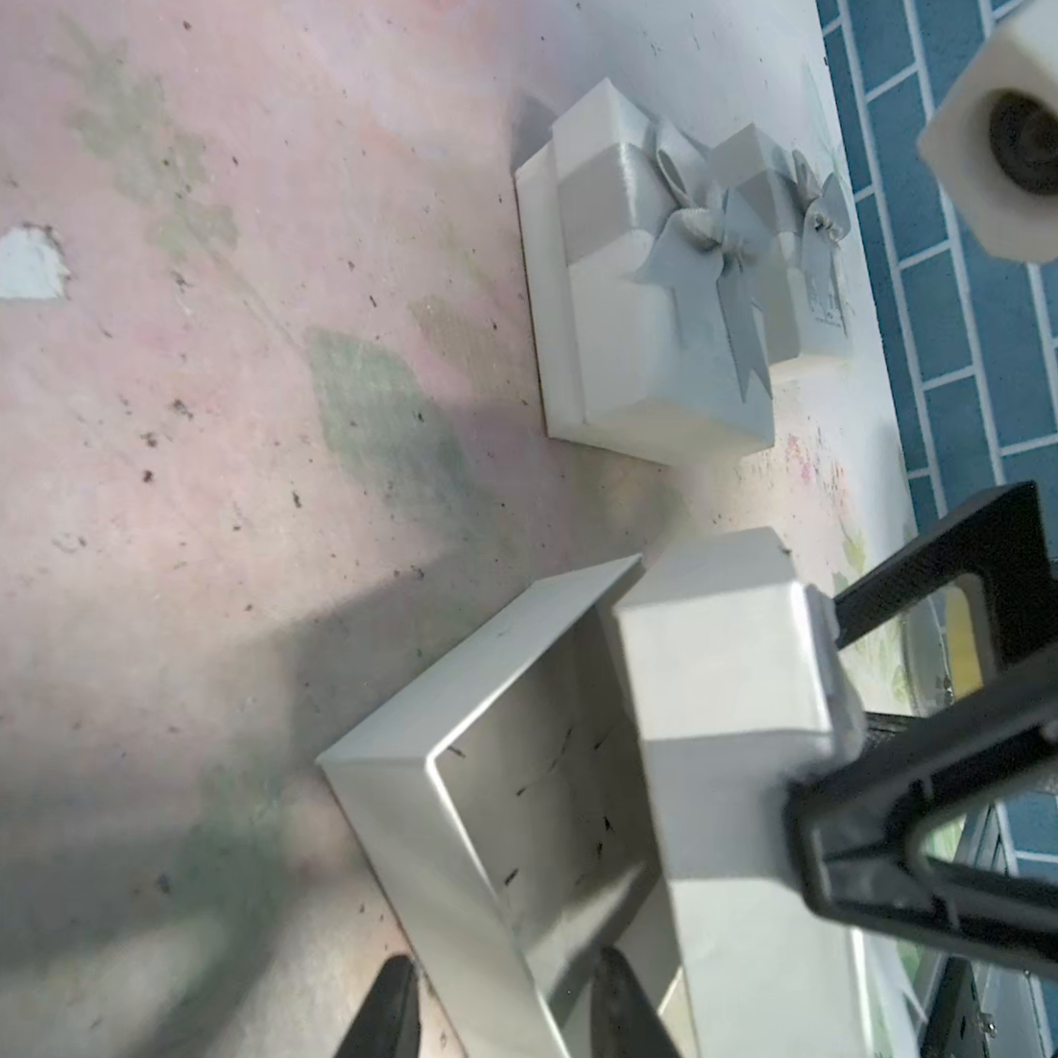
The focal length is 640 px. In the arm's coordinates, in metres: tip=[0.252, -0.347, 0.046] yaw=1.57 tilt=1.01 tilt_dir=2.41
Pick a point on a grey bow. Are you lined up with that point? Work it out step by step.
Grey bow: at (822, 198)
Where the gripper would land if lowered vertically: (454, 945)
Error right in the image ≈ 0.152 m
Error up in the image ≈ 0.212 m
Image right, in the arm's axes = (cos(yaw), sin(yaw)) = (cos(1.57), sin(1.57)) = (0.001, 1.000)
Image up, in the arm's axes = (-sin(yaw), cos(yaw)) = (-1.000, 0.001)
Move = error right × image right + error up × image up = 0.152 × (0.001, 1.000) + 0.212 × (-1.000, 0.001) = (-0.212, 0.152) m
Target = tip + move = (0.252, -0.347) + (-0.212, 0.152) = (0.040, -0.195) m
Length of the move = √((-0.212)² + 0.152²) = 0.261 m
Lined up (within 0.02 m)? 0.261 ≥ 0.02, so no
